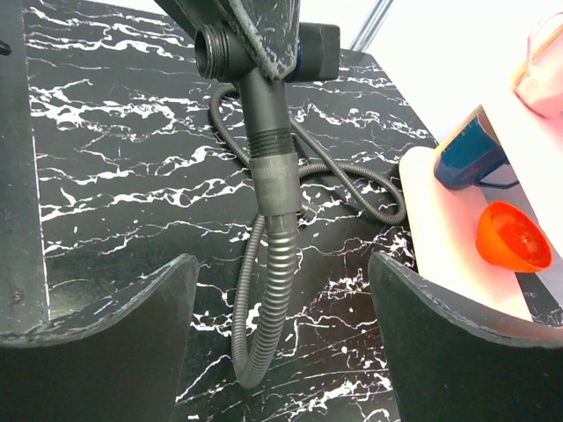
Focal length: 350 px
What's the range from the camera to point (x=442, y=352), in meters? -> 0.078
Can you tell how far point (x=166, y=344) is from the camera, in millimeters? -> 110
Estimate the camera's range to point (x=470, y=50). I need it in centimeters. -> 65.0
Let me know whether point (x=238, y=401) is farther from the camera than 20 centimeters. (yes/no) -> Yes.
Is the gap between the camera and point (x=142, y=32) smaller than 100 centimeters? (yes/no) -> Yes.
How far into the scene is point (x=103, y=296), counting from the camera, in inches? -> 11.9
